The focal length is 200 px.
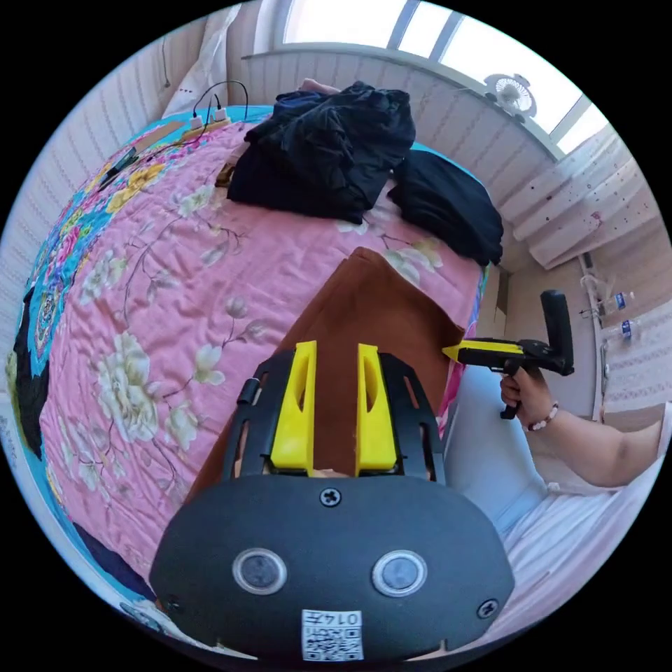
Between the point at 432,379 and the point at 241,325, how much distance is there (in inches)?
11.77

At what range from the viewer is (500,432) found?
0.27m

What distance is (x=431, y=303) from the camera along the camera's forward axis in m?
0.28

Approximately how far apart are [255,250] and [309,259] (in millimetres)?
91

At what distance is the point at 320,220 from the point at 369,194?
0.362 feet

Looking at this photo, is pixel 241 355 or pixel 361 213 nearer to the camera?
pixel 241 355

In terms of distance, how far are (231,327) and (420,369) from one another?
0.933ft

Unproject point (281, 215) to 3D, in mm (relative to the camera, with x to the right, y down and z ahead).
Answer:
(-102, -230, 305)

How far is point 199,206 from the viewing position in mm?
287

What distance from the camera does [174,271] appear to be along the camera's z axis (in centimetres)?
25.6

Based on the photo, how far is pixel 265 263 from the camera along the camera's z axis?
28.1 cm

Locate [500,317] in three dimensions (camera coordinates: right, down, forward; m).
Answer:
(1.309, -0.201, 1.261)

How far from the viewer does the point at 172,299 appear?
24.8cm

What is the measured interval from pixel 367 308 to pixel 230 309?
0.652 ft

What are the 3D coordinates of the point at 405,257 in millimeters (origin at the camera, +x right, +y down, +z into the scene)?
(123, -153, 324)

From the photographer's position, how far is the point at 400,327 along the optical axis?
287mm

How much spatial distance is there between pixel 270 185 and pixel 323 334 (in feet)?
0.95

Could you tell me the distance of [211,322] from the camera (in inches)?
9.89

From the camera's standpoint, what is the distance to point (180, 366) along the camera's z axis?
232 mm
